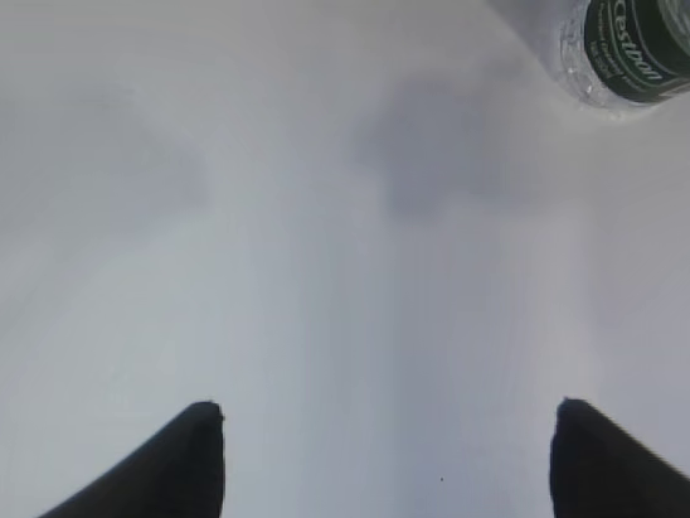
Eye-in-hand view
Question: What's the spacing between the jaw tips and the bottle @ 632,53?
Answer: about 18.5 cm

